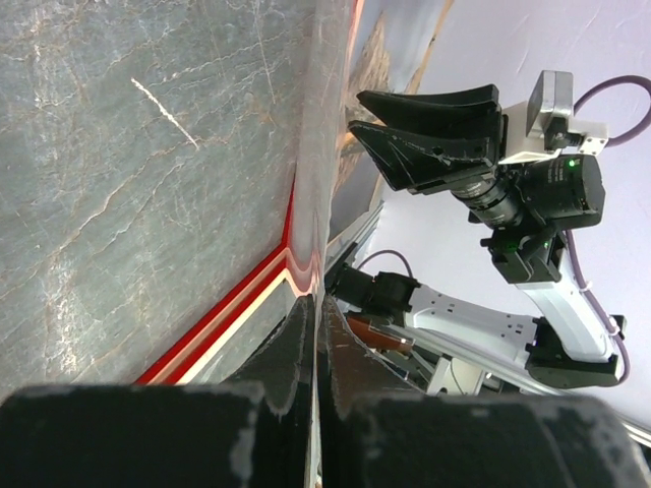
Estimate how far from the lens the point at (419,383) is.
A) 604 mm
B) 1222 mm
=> B) 1222 mm
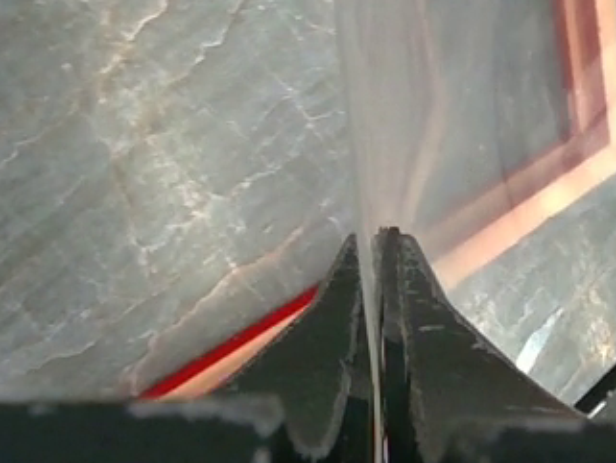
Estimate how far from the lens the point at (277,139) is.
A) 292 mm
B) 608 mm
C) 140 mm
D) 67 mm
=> A) 292 mm
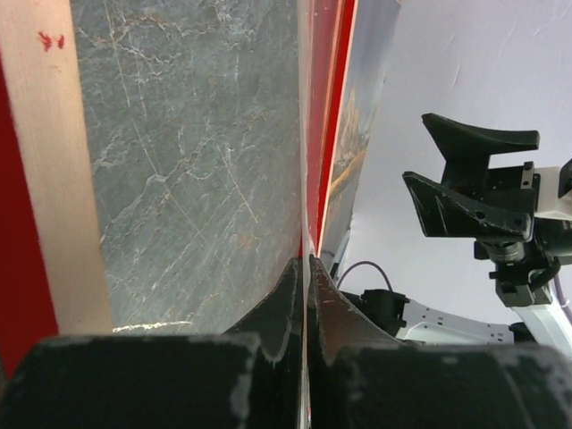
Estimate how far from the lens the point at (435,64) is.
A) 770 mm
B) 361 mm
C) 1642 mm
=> A) 770 mm
